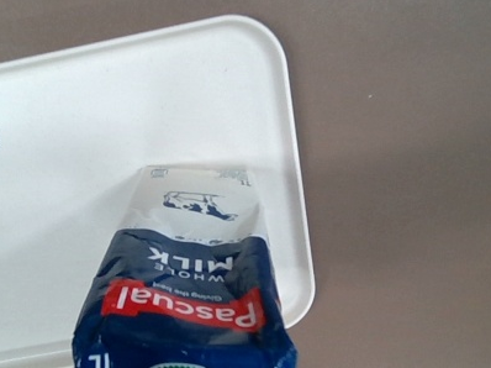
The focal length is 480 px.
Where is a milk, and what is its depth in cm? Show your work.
Location: (185, 304)
Opposite edges: (73, 347), (292, 347)
Apparent span = 292 - 73 = 219 px
True span ~ 6.9 cm
Distance = focal length * true span / apparent span = 480 * 6.9 / 219 = 15.1 cm
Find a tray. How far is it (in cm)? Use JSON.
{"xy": [0, 242], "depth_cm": 32.9}
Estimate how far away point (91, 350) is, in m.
0.146
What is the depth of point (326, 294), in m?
0.355
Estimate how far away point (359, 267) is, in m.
0.348
